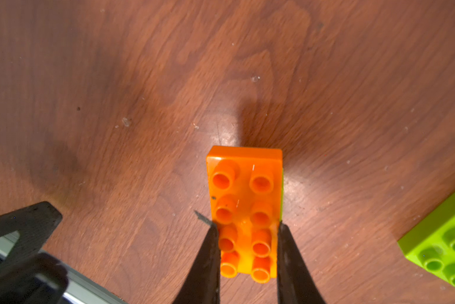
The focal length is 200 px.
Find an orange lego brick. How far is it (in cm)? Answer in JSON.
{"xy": [245, 171], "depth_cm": 8.5}
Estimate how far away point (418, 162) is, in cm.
10.0
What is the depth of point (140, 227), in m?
0.146
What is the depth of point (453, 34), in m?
0.080
